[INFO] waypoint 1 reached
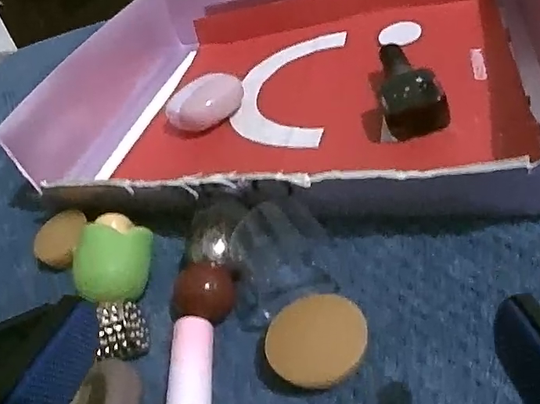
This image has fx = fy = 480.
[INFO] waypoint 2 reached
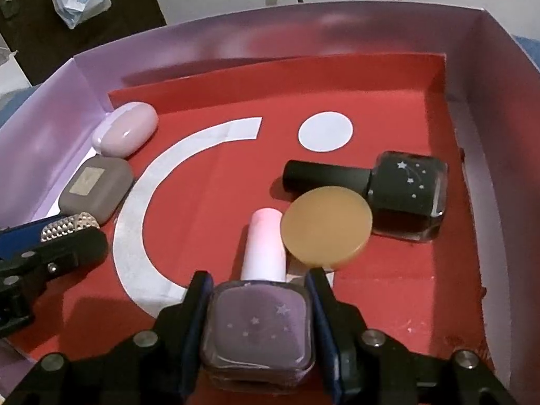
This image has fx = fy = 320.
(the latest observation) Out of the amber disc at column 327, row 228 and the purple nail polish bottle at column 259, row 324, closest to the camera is the purple nail polish bottle.
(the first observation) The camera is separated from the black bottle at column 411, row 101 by twenty-four centimetres.
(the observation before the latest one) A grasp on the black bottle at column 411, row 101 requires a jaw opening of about three centimetres.
